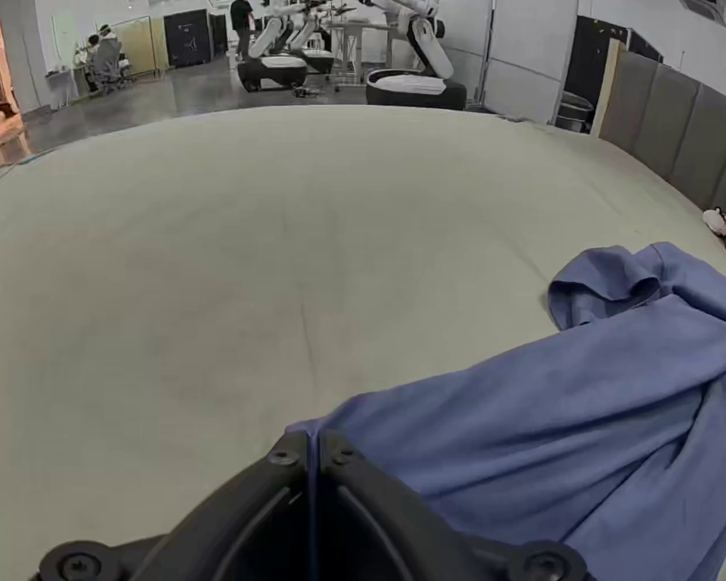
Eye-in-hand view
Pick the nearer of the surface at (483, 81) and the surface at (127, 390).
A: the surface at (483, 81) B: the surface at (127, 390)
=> B
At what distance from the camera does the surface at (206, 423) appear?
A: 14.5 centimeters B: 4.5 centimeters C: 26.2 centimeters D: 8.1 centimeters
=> A
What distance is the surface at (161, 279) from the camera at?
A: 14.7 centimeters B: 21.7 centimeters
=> B
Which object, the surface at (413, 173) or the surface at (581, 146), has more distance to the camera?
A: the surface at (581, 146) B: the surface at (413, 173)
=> A
